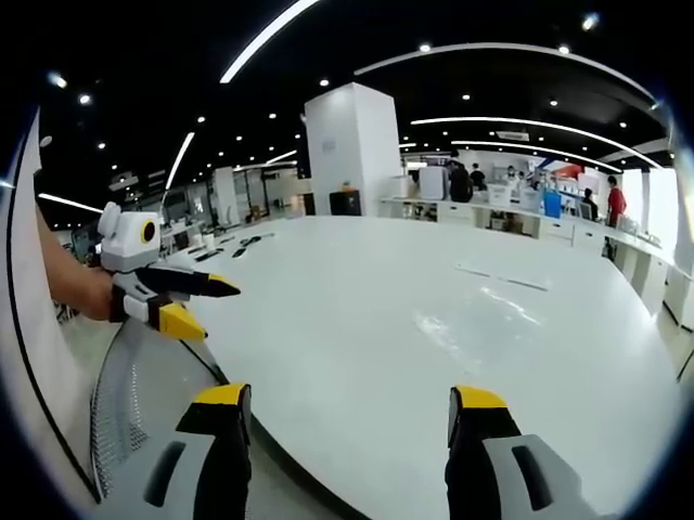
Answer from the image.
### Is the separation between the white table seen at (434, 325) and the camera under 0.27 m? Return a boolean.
false

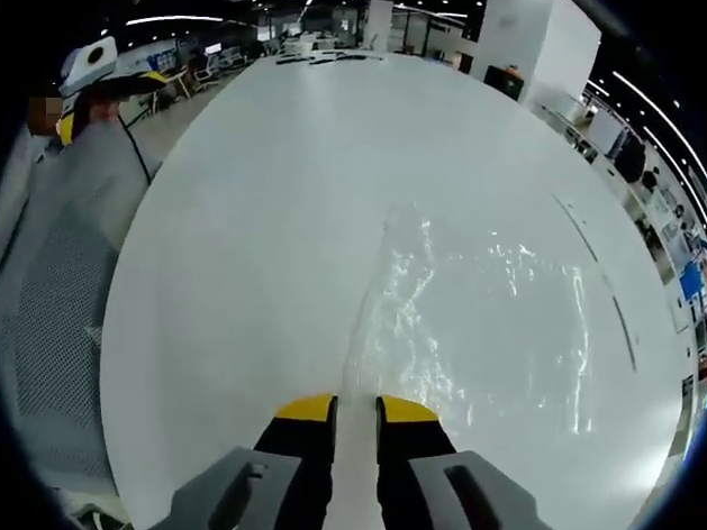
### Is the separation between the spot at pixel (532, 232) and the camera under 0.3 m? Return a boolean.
true

